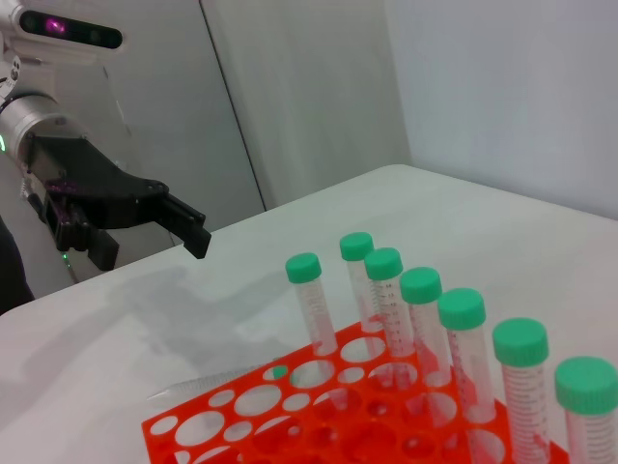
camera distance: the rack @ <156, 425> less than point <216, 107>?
yes

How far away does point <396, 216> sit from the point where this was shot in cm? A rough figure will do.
roughly 74 cm

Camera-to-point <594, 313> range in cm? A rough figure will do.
roughly 45 cm

